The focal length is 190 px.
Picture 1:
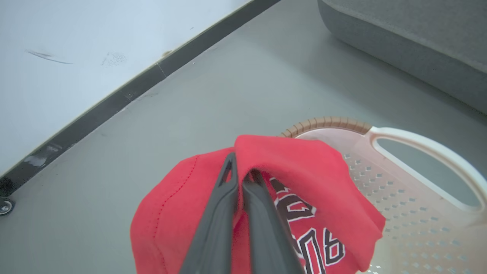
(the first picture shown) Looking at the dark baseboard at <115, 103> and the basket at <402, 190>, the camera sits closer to the basket.
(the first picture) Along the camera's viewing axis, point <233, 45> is 58.5 cm out.
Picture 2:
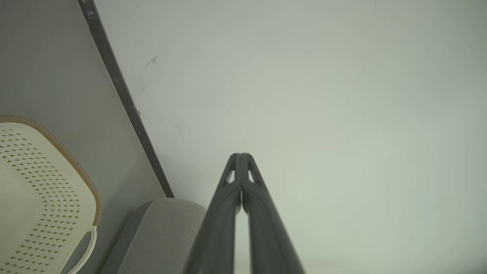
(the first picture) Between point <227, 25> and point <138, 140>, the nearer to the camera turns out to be point <138, 140>.
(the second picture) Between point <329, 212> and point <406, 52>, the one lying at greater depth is point <329, 212>.
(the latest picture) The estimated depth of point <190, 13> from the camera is 36.8 cm.
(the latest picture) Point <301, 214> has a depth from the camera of 58.7 cm.
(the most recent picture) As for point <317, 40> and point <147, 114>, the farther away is point <147, 114>.
